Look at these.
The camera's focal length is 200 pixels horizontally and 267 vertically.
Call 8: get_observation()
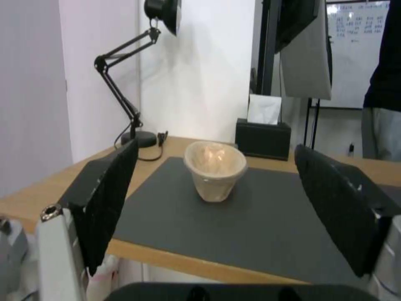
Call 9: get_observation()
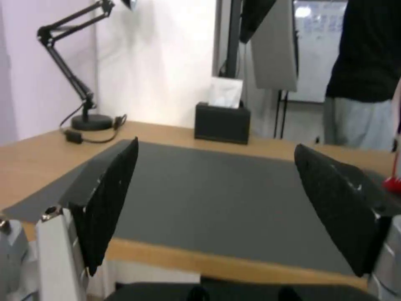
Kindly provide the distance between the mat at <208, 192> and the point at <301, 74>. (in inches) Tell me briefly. It comes to 99.8 inches.
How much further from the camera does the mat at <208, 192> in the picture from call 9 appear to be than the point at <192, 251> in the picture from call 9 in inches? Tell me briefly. Depth difference is 5.2 inches.
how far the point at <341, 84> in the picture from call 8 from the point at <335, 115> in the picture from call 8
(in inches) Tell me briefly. Just about 12.9 inches.
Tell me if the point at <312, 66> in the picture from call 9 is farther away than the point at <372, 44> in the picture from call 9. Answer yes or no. yes
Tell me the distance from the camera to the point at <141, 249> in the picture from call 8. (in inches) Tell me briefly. About 14.1 inches from the camera.
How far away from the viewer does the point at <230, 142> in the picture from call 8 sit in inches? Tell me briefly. That's 37.1 inches.
